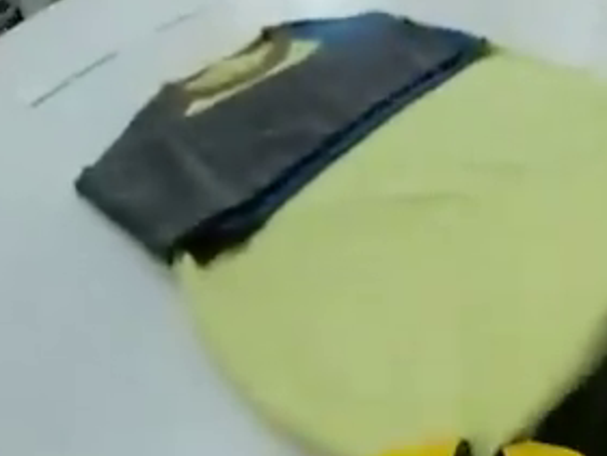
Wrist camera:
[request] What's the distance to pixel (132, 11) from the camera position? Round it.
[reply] 0.63 m
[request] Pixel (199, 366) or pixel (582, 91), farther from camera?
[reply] Pixel (582, 91)
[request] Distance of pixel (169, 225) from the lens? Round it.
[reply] 0.27 m
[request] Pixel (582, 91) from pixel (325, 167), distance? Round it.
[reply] 0.21 m
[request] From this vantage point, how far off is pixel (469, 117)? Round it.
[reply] 0.30 m
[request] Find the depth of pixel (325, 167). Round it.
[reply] 0.28 m
